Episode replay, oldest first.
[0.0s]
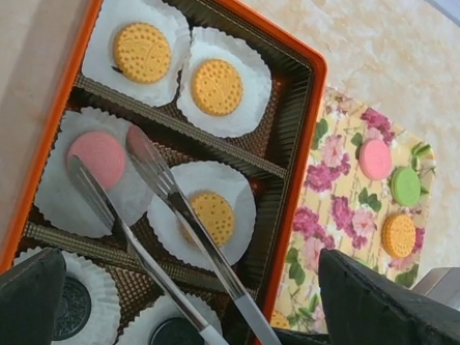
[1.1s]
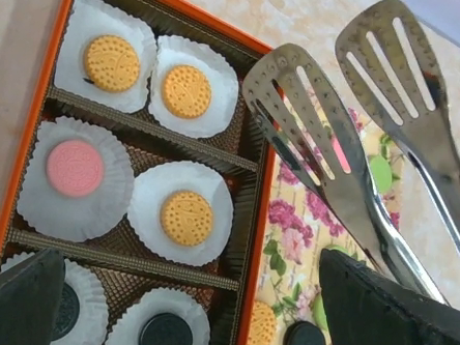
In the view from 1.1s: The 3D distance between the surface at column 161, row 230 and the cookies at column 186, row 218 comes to 24 mm.
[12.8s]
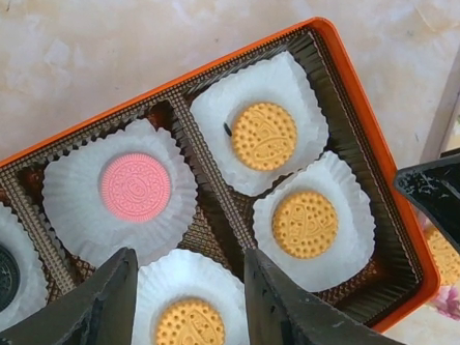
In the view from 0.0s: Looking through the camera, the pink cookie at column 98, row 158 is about 333 mm away.
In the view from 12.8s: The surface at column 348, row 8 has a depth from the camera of 360 mm.
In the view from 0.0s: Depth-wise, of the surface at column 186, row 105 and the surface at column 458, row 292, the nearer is the surface at column 458, row 292.
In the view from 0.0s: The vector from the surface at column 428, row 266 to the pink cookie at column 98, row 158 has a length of 414 mm.
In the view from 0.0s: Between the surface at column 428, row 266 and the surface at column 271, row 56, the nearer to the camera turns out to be the surface at column 271, row 56.
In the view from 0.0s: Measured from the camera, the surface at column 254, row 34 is 383 mm away.
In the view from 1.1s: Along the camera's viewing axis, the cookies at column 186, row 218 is 386 mm out.
